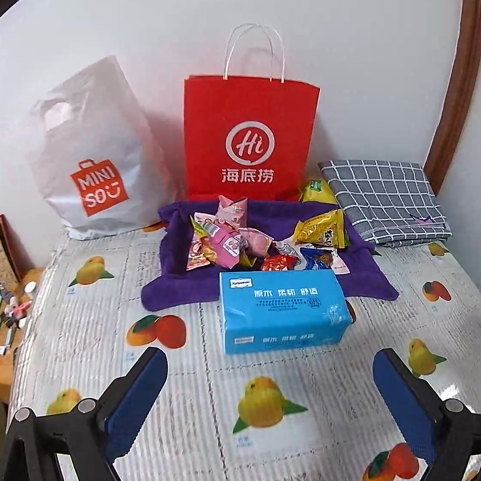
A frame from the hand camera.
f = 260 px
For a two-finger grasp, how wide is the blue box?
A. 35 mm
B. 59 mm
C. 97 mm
C. 97 mm
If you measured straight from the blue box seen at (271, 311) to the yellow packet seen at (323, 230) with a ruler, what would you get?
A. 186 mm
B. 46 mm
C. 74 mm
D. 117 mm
A. 186 mm
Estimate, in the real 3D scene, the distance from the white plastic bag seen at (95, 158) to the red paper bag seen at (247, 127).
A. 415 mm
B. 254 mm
B. 254 mm
